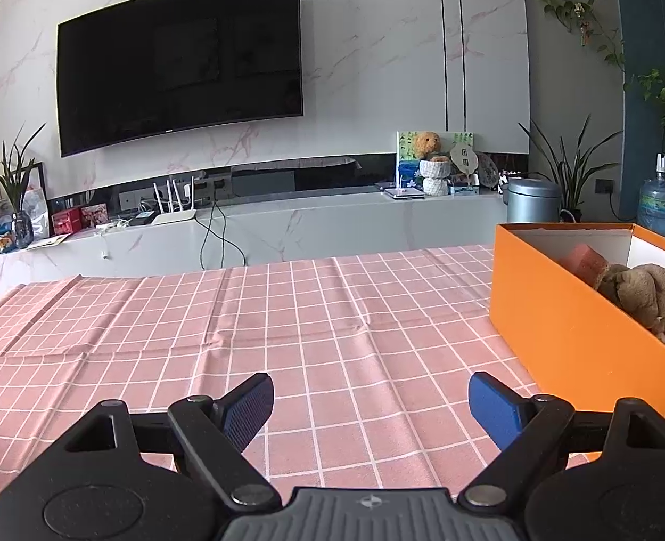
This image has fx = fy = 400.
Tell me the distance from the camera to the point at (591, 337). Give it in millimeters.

244 mm

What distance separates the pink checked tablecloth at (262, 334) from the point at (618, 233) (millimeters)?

466 mm

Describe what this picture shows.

A black gripper is open in front of a pink checked cloth with an orange box holding soft brown items on the right, and a wall-mounted TV above a long pale ledge is in the background.

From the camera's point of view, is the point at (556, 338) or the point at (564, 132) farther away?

the point at (564, 132)

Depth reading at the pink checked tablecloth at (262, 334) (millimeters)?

479 mm

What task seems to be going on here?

The gripper may be about to take soft items out of the open box or put something into it, but it isn't holding anything yet.

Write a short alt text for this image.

Open black gripper facing a cloth-covered surface in a living room with a large TV.

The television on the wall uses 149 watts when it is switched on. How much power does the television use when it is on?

It uses 149 watts.

